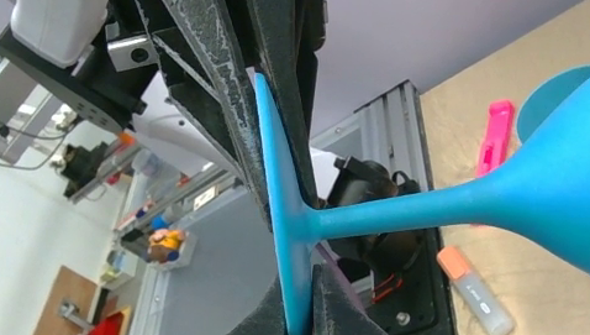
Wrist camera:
### Which is farther from the spot the photo was taken from, the spot at pixel (584, 163) or the spot at pixel (211, 204)?
spot at pixel (211, 204)

### Depth to the spot at pixel (79, 173), please. Use centimetres. Number only.
165.7

### Is the spot at pixel (268, 168) less than 8 cm away from where the picture was taken? Return a boolean.
false

